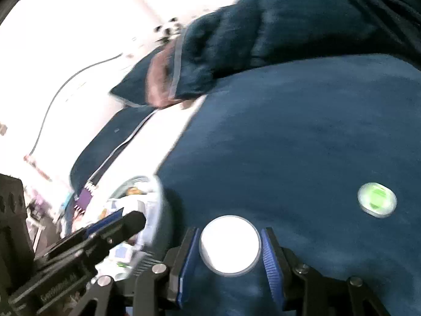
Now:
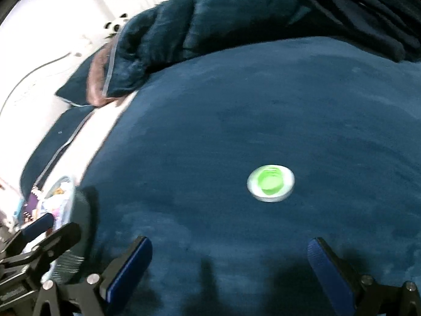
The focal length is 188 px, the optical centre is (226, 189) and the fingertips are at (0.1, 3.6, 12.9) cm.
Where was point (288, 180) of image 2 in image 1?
[392, 199]
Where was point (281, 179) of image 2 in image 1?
[385, 197]
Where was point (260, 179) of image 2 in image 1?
[370, 196]
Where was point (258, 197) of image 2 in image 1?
[370, 212]
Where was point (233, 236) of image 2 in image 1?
[347, 245]
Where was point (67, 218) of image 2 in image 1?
[155, 222]
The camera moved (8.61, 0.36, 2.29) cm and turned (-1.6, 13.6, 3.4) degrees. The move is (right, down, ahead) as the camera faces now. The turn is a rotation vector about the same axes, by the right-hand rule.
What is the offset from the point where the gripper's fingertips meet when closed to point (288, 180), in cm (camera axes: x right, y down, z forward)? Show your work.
In image 1: (392, 199)
Lens distortion: too large to triangulate
Depth by eye: about 17.2 cm
Right of the camera = (x - centre x) * depth / focal length = (288 - 226) * 17.2 / 188 = 5.7 cm
Down from the camera = (y - centre y) * depth / focal length = (180 - 189) * 17.2 / 188 = -0.8 cm
From the fingertips = (right, down, depth) - fingertips = (5.7, -0.8, 17.2) - (0.1, 3.6, 12.9) = (5.6, -4.4, 4.3) cm
If I closed now, would that point be between the fingertips? no
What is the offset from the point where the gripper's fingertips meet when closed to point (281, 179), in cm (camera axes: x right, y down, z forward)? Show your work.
In image 1: (385, 197)
Lens distortion: too large to triangulate
Depth by eye: about 17.4 cm
Right of the camera: about 5.3 cm
Down from the camera: about -0.9 cm
From the fingertips = (right, down, depth) - fingertips = (5.3, -0.9, 17.4) - (0.1, 3.6, 12.9) = (5.2, -4.5, 4.5) cm
If I closed now, would that point be between the fingertips? no
